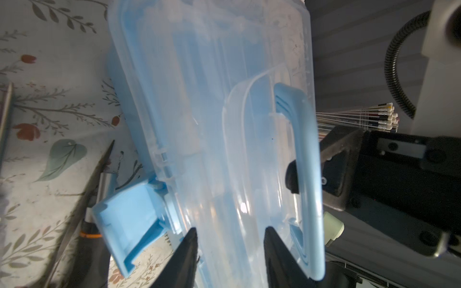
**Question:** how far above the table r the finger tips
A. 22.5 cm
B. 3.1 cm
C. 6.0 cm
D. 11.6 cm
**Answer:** D

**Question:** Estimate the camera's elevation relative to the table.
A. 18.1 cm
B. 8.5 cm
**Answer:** A

